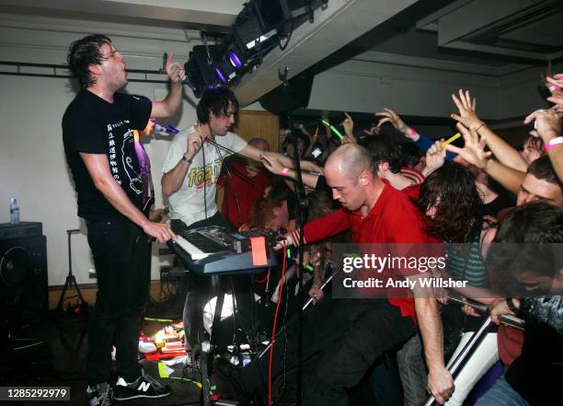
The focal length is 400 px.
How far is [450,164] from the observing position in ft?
6.93

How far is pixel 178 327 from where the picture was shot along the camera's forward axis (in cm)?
397

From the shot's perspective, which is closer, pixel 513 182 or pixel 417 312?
pixel 417 312

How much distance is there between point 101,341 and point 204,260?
111cm

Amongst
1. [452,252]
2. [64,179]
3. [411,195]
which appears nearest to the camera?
[452,252]

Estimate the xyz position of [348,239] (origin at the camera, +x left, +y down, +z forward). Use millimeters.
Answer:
(-455, 251, 2703)

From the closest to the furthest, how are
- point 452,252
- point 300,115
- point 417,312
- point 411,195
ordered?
point 417,312
point 452,252
point 411,195
point 300,115

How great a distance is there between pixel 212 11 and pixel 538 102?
20.6 feet

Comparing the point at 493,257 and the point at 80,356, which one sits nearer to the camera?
the point at 493,257

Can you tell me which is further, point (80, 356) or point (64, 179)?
point (64, 179)

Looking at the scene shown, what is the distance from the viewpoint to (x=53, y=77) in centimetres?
475

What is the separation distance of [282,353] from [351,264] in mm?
624

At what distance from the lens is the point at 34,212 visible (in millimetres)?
4801

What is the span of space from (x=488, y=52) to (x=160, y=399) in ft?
17.5

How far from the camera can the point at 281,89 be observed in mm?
4695

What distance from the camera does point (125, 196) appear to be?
207cm

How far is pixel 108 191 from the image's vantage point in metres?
2.06

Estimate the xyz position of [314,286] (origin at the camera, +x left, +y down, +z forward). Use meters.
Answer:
(-0.24, 0.62, 2.93)

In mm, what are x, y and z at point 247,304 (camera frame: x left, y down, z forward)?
(264, 773, 3029)

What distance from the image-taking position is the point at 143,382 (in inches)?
99.5

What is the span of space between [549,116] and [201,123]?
84.6 inches

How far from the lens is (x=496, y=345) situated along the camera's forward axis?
1783 mm

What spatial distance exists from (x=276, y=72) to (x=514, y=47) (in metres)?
3.37
